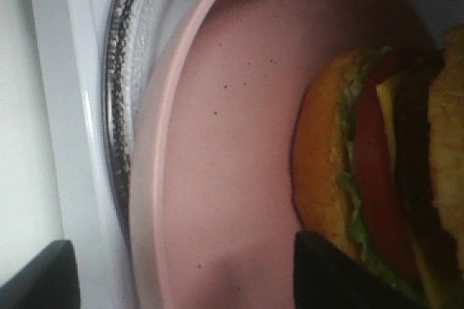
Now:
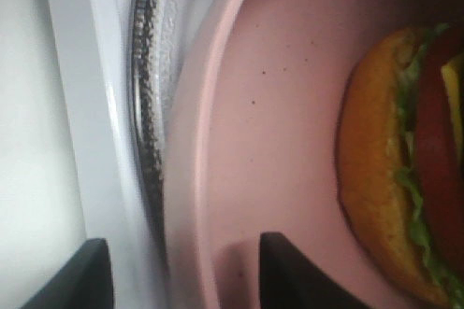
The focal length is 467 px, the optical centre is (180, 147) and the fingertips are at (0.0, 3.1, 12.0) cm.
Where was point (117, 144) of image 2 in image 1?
[91, 148]
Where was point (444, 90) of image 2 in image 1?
[379, 105]
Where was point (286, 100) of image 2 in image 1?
[246, 111]
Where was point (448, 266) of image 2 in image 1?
[383, 262]
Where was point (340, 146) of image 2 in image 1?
[294, 153]
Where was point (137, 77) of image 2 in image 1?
[110, 89]
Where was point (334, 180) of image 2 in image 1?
[289, 184]
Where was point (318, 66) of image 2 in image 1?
[277, 81]
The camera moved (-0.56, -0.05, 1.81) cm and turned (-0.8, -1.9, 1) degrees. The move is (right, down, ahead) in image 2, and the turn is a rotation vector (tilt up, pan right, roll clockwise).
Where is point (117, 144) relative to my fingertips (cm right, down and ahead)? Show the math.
Same point in image 1: (91, 148)
Lens distortion: small
Corrected for the turn = (91, 148) rotated by (0.8, 1.9, -1) degrees = (107, 143)
Shift in x = 107 - 117 = -10 px
Pixels from centre = 107 - 180 = -73 px
Depth = (focal length · move right - pixels from centre · move ahead) / shift = (467 · (-0.56) - (-73) · 1.81) / (-10) = (-261.52 - (-132.13)) / (-10) = -129.39 / (-10) = 12.9 cm
Right of the camera = (x - centre x) · depth / focal length = (117 - 180) · 12.9 / 467 = -1.7 cm
Down from the camera = (y - centre y) · depth / focal length = (144 - 147) · 12.9 / 467 = -0.1 cm
Offset = (right, down, depth) - fingertips = (-1.7, -0.1, 12.9) - (0.0, 3.1, 12.0) = (-1.7, -3.2, 0.9) cm
Is that point where the fingertips would close? no
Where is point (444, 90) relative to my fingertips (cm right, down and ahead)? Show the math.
Same point in image 1: (379, 105)
Lens distortion: small
Corrected for the turn = (379, 105) rotated by (0.8, 1.9, -1) degrees = (397, 94)
Shift in x = 397 - 444 = -47 px
Pixels from centre = 397 - 180 = 217 px
Depth = (focal length · move right - pixels from centre · move ahead) / shift = (467 · (-0.56) - 217 · 1.81) / (-47) = (-261.52 - 392.77) / (-47) = -654.29 / (-47) = 13.9 cm
Right of the camera = (x - centre x) · depth / focal length = (444 - 180) · 13.9 / 467 = 7.9 cm
Down from the camera = (y - centre y) · depth / focal length = (90 - 147) · 13.9 / 467 = -1.7 cm
Offset = (right, down, depth) - fingertips = (7.9, -1.7, 13.9) - (0.0, 3.1, 12.0) = (7.9, -4.8, 1.9) cm
Is that point where the fingertips would close? no
